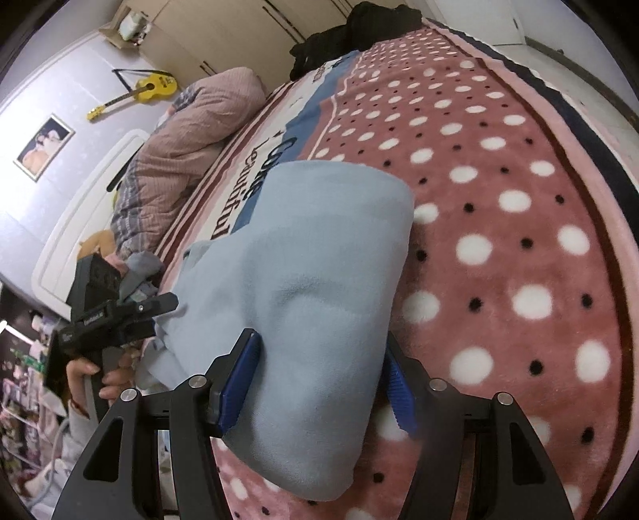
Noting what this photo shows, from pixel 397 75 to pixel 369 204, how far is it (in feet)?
1.116

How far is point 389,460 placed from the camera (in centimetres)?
8.2

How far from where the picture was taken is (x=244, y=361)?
0.301 feet

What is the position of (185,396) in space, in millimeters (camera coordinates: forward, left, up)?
(65, 42, -41)

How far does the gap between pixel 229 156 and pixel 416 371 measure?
729 millimetres

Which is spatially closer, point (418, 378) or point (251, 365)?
point (418, 378)

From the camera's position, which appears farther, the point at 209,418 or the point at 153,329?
the point at 153,329

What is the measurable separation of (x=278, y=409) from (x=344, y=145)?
0.257m

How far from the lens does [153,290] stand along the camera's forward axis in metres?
0.398

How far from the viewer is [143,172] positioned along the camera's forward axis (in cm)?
63.7

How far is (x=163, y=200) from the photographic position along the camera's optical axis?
27.14 inches

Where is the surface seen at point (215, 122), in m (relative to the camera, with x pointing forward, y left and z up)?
(0.750, 0.372, 0.563)

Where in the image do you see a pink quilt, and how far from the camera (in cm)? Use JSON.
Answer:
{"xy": [191, 132], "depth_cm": 70.5}

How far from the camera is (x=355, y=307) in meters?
0.093

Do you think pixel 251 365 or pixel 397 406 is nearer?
pixel 397 406

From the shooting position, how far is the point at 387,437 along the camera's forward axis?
3.51 inches

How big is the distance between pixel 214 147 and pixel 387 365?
985 mm

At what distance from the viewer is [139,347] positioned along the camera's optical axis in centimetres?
36.2

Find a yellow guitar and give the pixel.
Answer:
[139, 90]
